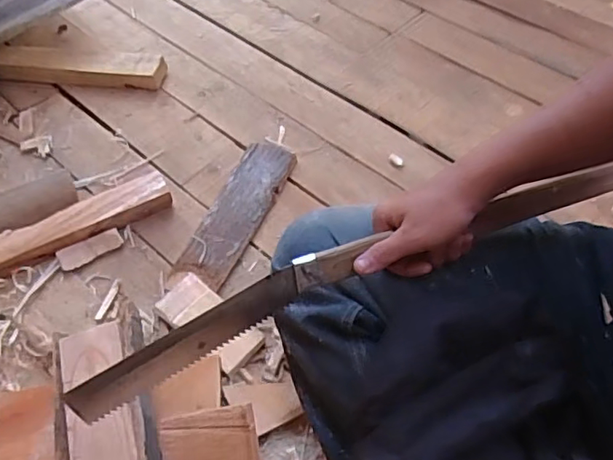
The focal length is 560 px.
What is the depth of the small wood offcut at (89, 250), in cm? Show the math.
Edges: (59, 263), (122, 237)
Physical size ≈ 8.9 cm
Apparent size = √((122 − 59)² + (263 − 237)²) = 68 px
Distance = focal length × physical size ÷ apparent size = 560 × 8.9 ÷ 68 = 73.3 cm
